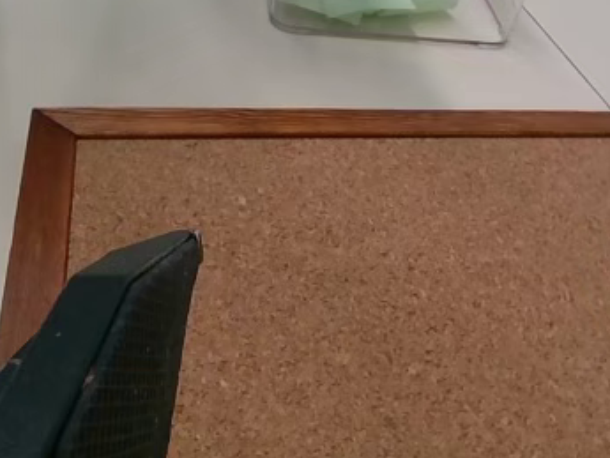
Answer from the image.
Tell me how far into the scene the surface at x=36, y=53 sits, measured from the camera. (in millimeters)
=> 327 millimeters.
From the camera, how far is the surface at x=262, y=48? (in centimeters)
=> 35.9 centimeters.
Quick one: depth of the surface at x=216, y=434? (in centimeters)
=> 20.2 centimeters.
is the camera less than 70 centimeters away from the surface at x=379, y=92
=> Yes.
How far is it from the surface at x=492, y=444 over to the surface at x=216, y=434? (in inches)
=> 3.2 inches.
